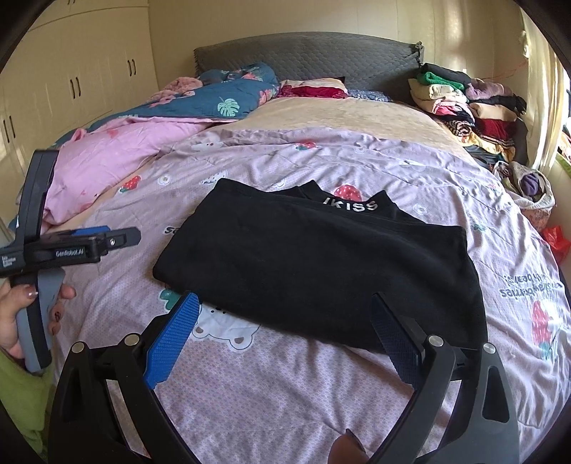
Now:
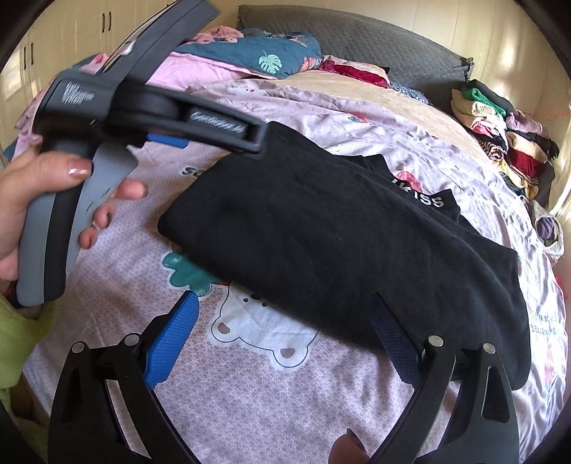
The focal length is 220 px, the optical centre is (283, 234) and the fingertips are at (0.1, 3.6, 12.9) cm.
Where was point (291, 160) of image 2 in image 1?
[235, 208]
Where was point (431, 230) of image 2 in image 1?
[348, 235]
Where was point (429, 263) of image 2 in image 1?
[342, 262]
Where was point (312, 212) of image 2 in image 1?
[247, 245]
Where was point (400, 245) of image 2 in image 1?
[316, 253]
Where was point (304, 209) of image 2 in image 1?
[242, 244]
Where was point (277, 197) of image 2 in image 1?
[224, 239]
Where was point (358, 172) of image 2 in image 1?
[288, 203]
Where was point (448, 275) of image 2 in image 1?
[361, 268]
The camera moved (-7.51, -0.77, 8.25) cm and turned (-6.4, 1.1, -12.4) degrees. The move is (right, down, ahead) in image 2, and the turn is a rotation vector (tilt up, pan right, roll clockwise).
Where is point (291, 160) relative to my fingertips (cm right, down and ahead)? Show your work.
In image 1: (235, 208)
Lens distortion: small
With the camera's turn undone = (235, 208) rotated by (6.4, -1.1, 12.4) degrees = (239, 172)
Disparity in x = 239 − 291 = -52 px
Pixels from centre = 239 − 283 = -44 px
Depth = (focal length × move right − pixels from centre × move ahead) ÷ disparity = (220 × (-7.51) − (-44) × 8.25) ÷ (-52) = (-1652.2 − (-363)) ÷ (-52) = -1289.2 ÷ (-52) = 24.8 cm
Right of the camera ≈ 0.9 cm
Down from the camera ≈ -8.6 cm
From the fingertips = (right, down, depth) − fingertips = (0.9, -8.6, 24.8) − (0.1, 3.6, 12.9) = (0.8, -12.2, 11.9) cm
Between the fingers? no
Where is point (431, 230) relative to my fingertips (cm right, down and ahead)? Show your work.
In image 1: (348, 235)
Lens distortion: too large to triangulate
Depth by eye ≈ 19.2 cm
Right of the camera ≈ 15.5 cm
Down from the camera ≈ -0.4 cm
From the fingertips = (right, down, depth) − fingertips = (15.5, -0.4, 19.2) − (0.1, 3.6, 12.9) = (15.4, -4.0, 6.3) cm
Between the fingers? no
